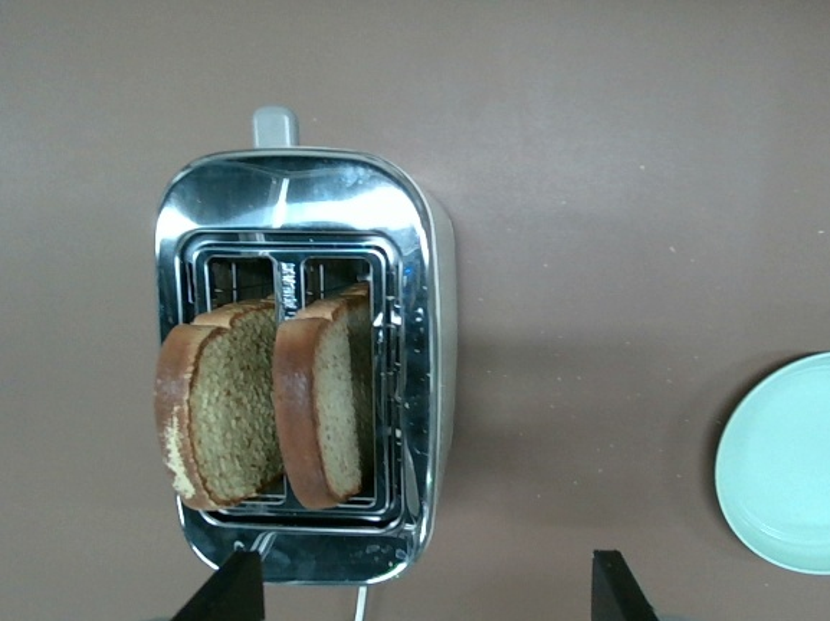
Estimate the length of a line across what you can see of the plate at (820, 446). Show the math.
Real size ≈ 19.3 cm
Edge pixels: (817, 355), (817, 572)
Apparent size = 572 - 355 = 217 px
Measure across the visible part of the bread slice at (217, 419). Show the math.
Real size ≈ 10.1 cm
Edge pixels: (213, 311), (221, 506)
Apparent size = √((221 - 213)² + (506 - 311)²) = 195 px
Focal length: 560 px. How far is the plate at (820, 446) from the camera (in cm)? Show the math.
Depth = focal length × real size / apparent size = 560 × 19.3 / 217 = 49.8 cm
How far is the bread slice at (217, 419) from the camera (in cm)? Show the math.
Depth = focal length × real size / apparent size = 560 × 10.1 / 195 = 29.0 cm
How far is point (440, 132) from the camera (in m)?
0.451
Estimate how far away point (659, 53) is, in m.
0.434
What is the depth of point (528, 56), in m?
0.438
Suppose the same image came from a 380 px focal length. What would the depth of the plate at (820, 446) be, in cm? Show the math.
Depth = focal length × real size / apparent size = 380 × 19.3 / 217 = 33.8 cm
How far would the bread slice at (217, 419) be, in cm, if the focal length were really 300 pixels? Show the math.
Depth = focal length × real size / apparent size = 300 × 10.1 / 195 = 15.5 cm
